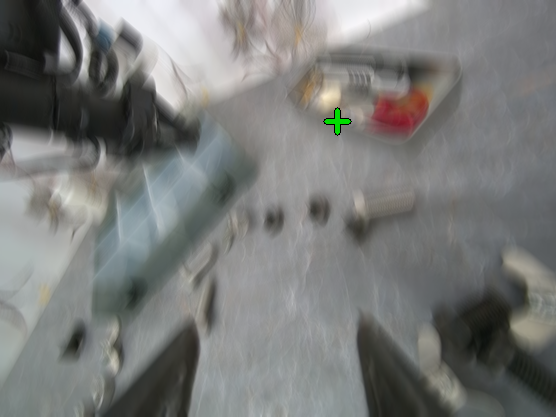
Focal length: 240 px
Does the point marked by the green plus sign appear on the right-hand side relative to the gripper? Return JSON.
{"estimate": true}
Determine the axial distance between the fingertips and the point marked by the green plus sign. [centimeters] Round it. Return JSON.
{"estimate_cm": 22}
